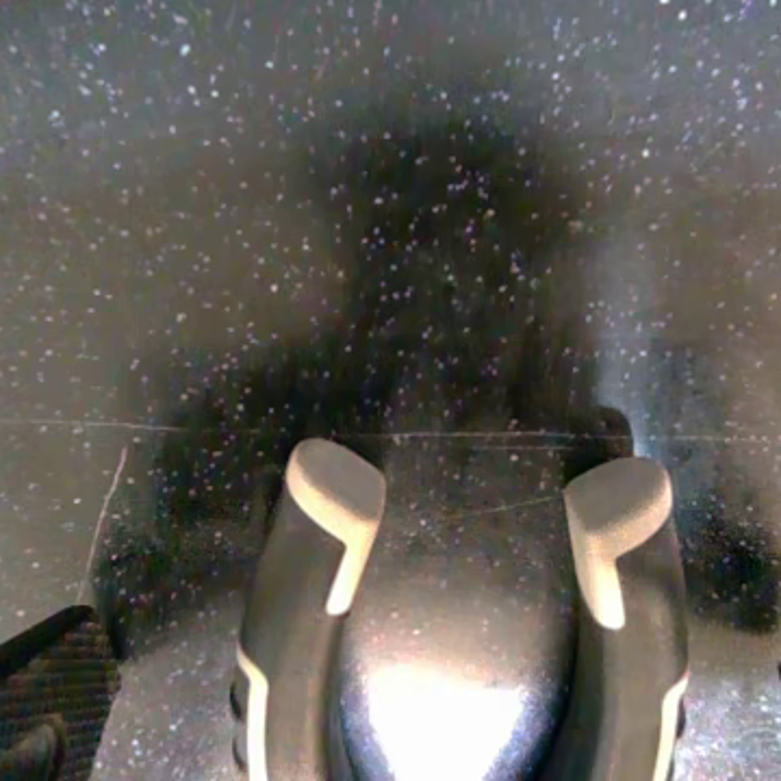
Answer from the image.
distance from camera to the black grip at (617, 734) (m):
0.084
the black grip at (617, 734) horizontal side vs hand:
right
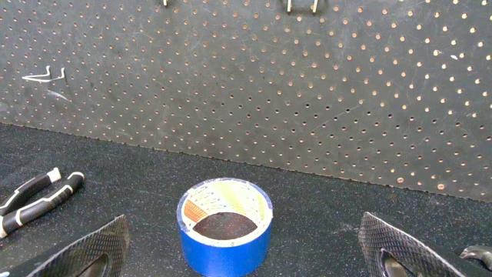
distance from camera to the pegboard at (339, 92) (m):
0.313
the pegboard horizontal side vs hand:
right
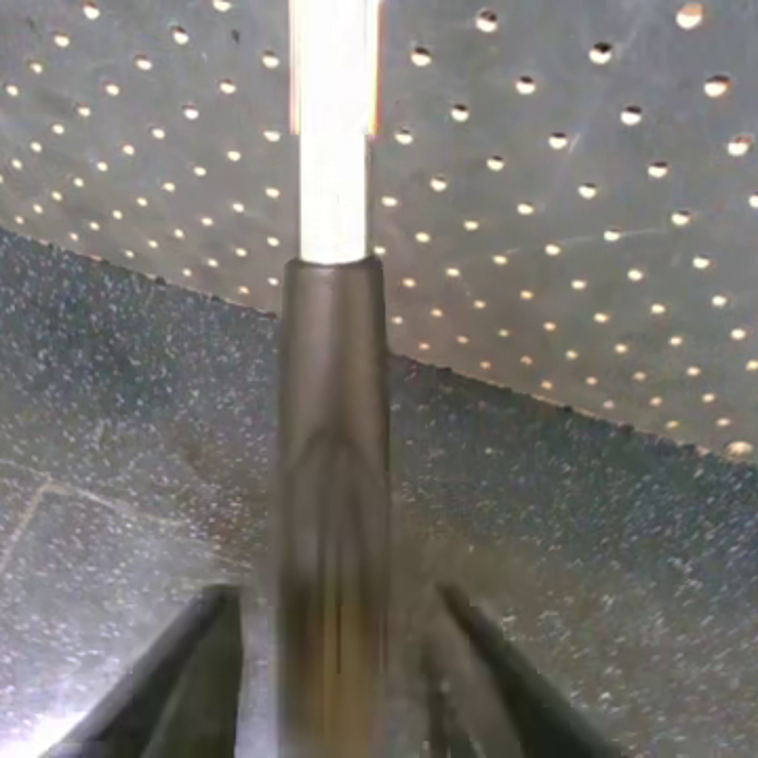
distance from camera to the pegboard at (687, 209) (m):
0.179
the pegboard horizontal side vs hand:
right
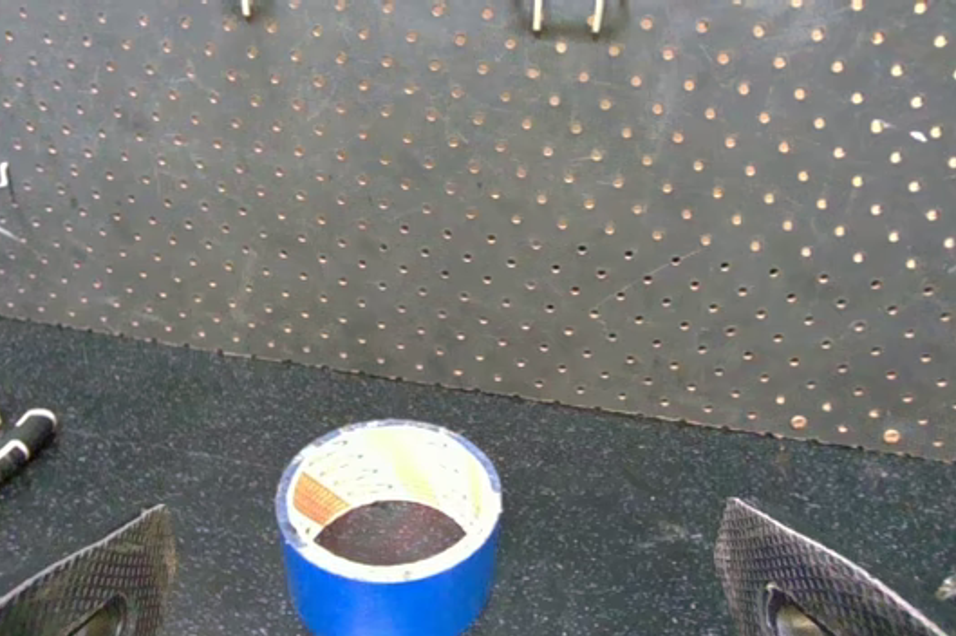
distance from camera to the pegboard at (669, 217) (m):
0.313
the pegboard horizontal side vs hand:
right
